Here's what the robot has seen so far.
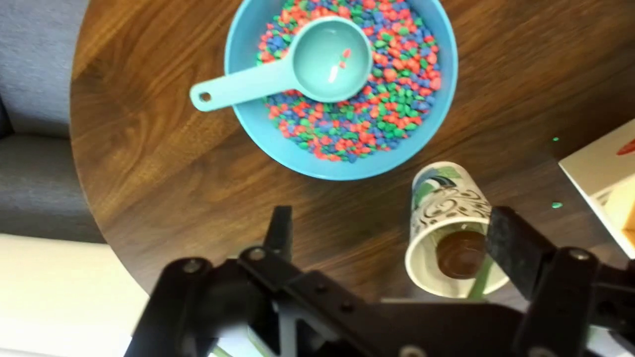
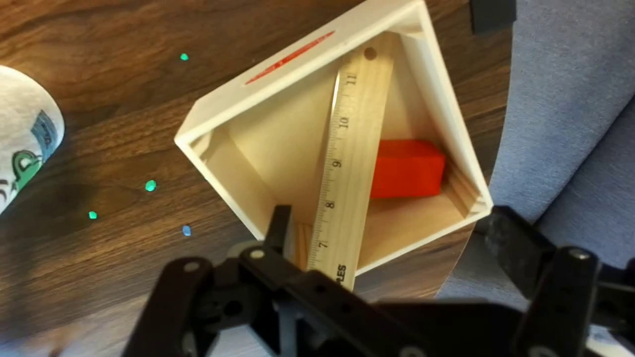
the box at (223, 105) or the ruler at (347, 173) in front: the box
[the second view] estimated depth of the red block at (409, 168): 0.232 m
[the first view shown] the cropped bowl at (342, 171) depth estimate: 0.333 m
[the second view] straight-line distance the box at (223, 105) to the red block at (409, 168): 0.120 m
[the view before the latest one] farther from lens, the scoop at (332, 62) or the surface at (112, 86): the surface at (112, 86)
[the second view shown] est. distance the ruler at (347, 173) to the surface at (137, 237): 0.171 m
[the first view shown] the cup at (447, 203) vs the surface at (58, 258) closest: the cup at (447, 203)
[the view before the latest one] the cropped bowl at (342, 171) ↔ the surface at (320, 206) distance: 0.103 m
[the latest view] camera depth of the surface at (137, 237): 0.275 m
